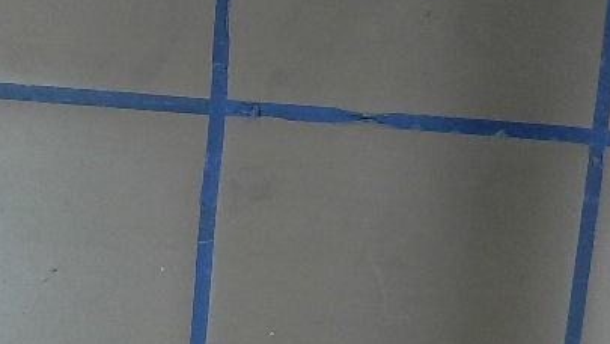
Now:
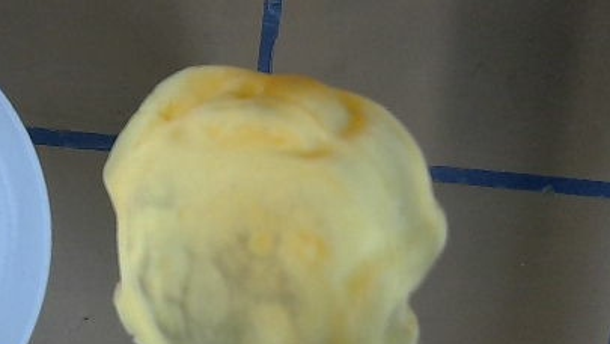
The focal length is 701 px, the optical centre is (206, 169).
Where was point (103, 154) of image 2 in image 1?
[69, 107]
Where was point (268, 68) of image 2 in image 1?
[225, 20]
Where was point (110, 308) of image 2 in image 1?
[76, 258]
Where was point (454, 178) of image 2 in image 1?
[407, 124]
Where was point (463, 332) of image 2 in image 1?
[426, 279]
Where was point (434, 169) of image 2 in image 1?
[387, 116]
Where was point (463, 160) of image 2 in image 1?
[416, 107]
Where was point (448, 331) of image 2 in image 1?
[410, 277]
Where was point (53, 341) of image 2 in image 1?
[23, 294]
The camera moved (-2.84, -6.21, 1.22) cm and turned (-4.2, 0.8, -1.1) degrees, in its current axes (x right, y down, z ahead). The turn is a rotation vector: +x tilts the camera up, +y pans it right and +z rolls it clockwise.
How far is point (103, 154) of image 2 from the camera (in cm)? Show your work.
In image 1: (69, 107)
Lens distortion: small
Corrected for the turn = (69, 107) rotated by (4.2, -0.8, 1.1) degrees = (59, 52)
Disparity in y = 52 − 154 = -102 px
Pixels from centre = 52 − 169 = -117 px
Depth = (focal length × move down − pixels from centre × move ahead) ÷ disparity = (701 × (-6.21) − (-117) × 1.22) ÷ (-102) = (-4353.21 − (-142.74)) ÷ (-102) = -4210.47 ÷ (-102) = 41.3 cm
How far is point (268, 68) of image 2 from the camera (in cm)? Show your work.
In image 1: (225, 20)
Lens distortion: small
Corrected for the turn = (225, 20) rotated by (4.2, -0.8, 1.1) degrees = (219, -34)
Disparity in y = -34 − 68 = -102 px
Pixels from centre = -34 − 169 = -203 px
Depth = (focal length × move down − pixels from centre × move ahead) ÷ disparity = (701 × (-6.21) − (-203) × 1.22) ÷ (-102) = (-4353.21 − (-247.66)) ÷ (-102) = -4105.55 ÷ (-102) = 40.3 cm
